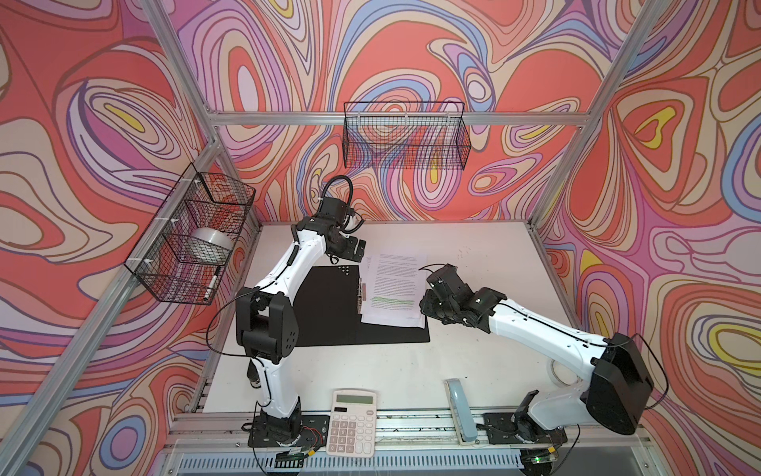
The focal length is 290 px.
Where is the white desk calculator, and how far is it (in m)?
(354, 412), 0.755 m
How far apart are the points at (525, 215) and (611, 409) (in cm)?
98.1
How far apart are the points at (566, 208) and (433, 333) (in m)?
0.679
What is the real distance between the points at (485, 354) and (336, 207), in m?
0.631
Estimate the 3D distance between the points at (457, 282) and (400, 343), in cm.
33.2
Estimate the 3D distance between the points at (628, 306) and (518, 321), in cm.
50.2
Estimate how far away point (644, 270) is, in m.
0.746
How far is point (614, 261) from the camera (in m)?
0.845
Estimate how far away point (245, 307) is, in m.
0.496
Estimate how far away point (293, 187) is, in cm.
114.2
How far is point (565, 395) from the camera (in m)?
0.554
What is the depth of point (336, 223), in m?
0.751
